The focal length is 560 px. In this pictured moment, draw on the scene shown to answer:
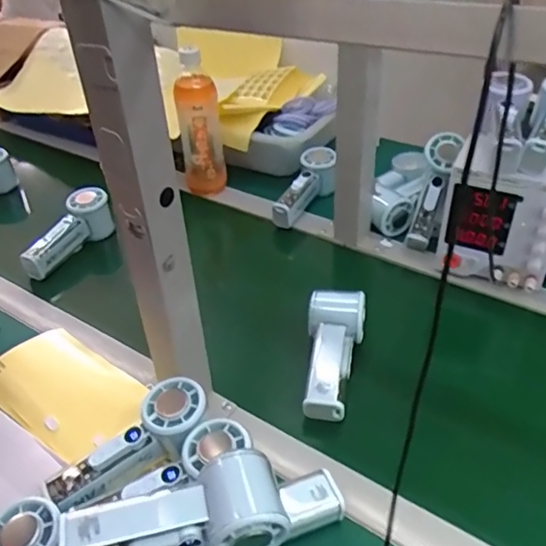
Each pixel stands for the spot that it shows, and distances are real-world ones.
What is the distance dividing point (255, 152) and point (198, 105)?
0.143 m

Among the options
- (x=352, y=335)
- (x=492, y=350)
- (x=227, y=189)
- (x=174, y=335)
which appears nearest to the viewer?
(x=174, y=335)

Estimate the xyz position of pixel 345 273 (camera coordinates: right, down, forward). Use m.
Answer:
(0.107, 0.001, 0.828)

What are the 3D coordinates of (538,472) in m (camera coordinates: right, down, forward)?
(0.370, 0.279, 0.783)

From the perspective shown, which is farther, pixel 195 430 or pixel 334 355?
pixel 334 355

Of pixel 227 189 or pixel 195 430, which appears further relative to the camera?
pixel 227 189

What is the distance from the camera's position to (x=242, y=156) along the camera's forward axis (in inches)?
36.51

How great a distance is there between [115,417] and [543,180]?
1.680ft

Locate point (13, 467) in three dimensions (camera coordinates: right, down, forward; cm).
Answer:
(-23.4, 17.6, 50.6)

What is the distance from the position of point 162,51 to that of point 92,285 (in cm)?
53.3

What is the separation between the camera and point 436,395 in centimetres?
80.5

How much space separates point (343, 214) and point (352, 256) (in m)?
0.080

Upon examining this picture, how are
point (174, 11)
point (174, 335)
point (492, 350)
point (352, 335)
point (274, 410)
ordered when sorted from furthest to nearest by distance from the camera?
point (274, 410), point (492, 350), point (352, 335), point (174, 335), point (174, 11)

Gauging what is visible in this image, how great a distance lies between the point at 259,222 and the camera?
1.050 meters

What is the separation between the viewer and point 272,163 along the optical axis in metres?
0.927

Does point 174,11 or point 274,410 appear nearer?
point 174,11

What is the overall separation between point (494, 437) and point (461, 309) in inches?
7.82

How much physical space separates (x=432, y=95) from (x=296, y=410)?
0.735 m

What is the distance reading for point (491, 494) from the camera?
2.631ft

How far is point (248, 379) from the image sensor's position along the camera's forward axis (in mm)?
1266

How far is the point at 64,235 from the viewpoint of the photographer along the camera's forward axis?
0.770 m

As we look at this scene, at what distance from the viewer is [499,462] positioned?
80.0 cm

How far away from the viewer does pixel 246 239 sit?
1060mm
